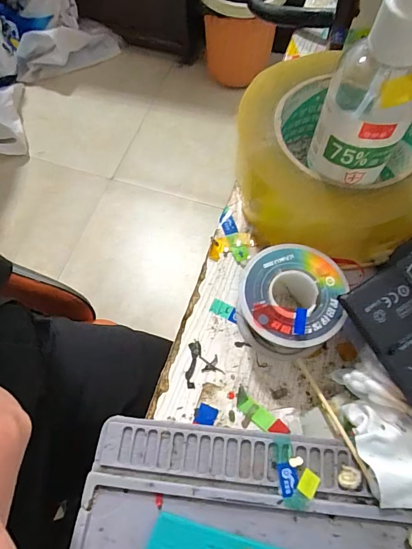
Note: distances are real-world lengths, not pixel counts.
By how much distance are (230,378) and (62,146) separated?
4.075 feet

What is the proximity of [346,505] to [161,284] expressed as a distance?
88.4cm

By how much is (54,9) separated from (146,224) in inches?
30.75

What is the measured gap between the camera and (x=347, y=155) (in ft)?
0.582

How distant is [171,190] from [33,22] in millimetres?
793

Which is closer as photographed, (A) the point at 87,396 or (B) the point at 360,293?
(B) the point at 360,293

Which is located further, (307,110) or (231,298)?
(307,110)

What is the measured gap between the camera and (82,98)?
1.337 meters

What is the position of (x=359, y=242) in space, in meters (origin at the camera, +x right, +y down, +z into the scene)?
(0.091, -0.019, 0.220)

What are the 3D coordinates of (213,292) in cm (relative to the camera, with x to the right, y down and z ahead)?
(0.4, 1.1, 21.7)

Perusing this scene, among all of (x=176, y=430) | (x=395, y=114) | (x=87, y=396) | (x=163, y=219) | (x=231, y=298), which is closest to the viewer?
(x=395, y=114)

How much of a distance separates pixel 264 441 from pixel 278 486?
0.020m

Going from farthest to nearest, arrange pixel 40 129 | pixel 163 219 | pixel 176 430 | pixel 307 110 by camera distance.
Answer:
pixel 40 129, pixel 163 219, pixel 307 110, pixel 176 430

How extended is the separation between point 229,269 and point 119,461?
0.387ft

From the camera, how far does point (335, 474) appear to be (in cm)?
16.9

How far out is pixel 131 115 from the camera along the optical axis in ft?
4.290

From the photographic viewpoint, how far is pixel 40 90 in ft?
4.365

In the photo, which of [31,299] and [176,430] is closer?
[176,430]

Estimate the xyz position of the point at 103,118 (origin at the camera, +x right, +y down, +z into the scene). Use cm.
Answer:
(-34.4, -52.1, 128.6)

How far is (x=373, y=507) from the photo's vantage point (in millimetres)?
162

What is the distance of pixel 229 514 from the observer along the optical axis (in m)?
0.164

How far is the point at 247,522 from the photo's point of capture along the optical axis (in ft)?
0.533

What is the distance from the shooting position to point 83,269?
3.449 feet
